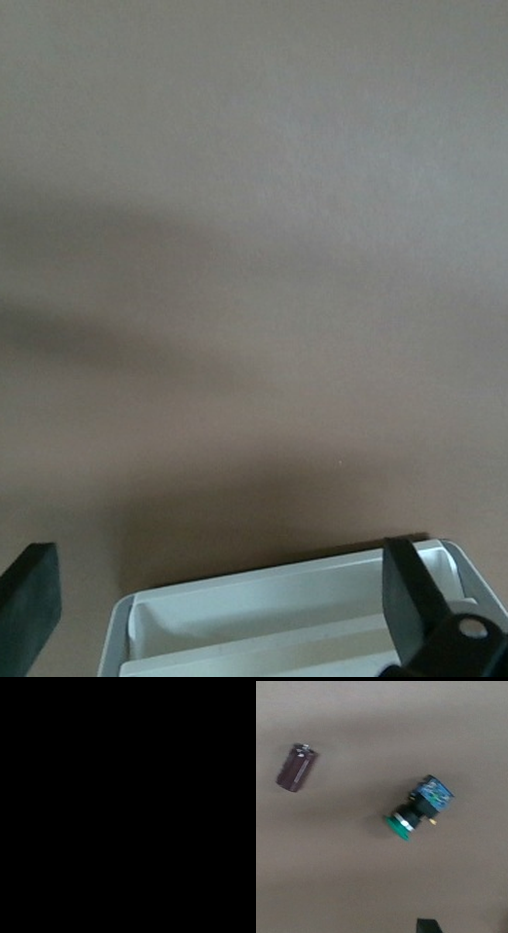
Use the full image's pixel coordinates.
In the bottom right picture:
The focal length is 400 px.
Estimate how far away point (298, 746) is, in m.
0.46
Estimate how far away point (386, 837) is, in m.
0.50
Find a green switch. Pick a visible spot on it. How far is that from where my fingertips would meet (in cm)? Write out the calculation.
Where the fingertips would meet: at (302, 926), depth ≈ 16.4 cm
Green switch: at (419, 809), depth ≈ 46.4 cm
Forward = object depth - fingertip depth = 46.4 - 16.4 = 30.0 cm
Right of the fingertips ≈ 11.6 cm
Down from the fingertips ≈ -2.8 cm
Total distance = sqrt(forward^2 + right^2 + down^2) = sqrt(30.0^2 + 11.6^2 + (-2.8)^2) = 32.3 cm
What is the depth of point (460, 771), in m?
0.48
